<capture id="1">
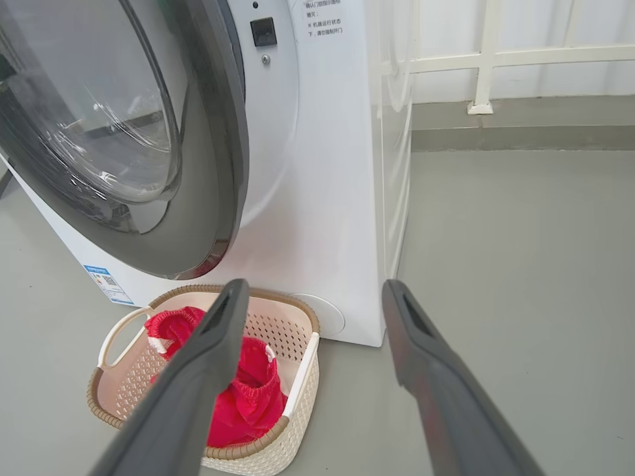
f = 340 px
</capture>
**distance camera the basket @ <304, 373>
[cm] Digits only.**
38.1

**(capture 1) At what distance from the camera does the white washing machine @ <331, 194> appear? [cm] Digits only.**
39.5

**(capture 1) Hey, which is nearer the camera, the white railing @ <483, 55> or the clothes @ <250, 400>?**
clothes

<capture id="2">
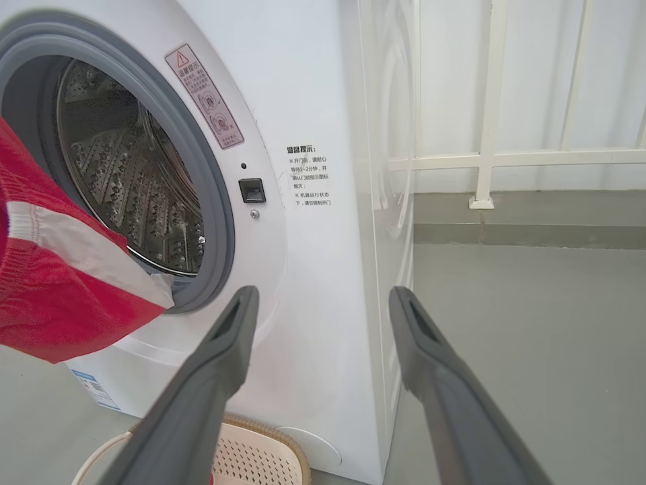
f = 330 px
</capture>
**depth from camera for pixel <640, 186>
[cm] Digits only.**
113.3

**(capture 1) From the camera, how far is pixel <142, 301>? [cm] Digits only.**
69.2

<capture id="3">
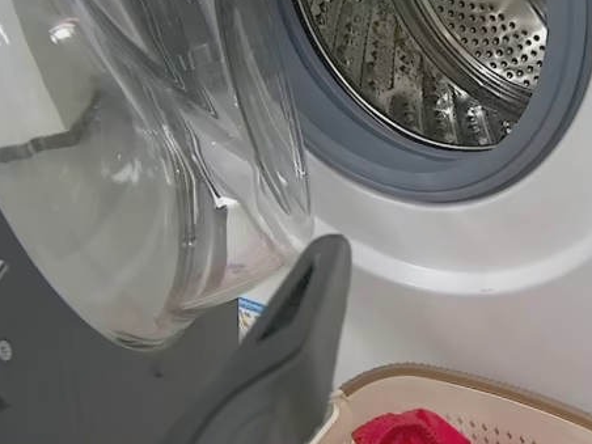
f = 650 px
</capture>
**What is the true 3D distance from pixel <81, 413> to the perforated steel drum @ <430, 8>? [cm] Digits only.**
74.4

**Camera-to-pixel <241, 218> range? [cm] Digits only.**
37.2

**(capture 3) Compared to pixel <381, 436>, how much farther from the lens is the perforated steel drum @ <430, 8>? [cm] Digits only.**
42.3

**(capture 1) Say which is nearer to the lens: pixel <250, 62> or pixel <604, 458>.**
pixel <250, 62>

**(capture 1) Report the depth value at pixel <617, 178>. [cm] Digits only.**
90.3

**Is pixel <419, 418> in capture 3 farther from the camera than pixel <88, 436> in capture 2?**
No

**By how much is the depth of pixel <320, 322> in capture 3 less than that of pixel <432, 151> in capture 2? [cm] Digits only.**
114.2

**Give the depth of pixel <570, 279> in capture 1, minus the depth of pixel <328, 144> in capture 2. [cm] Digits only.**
40.7

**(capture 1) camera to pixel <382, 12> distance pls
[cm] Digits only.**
33.3

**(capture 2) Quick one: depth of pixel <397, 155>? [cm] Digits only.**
45.9

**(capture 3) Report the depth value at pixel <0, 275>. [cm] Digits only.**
25.7

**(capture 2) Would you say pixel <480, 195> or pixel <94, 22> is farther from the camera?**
pixel <480, 195>

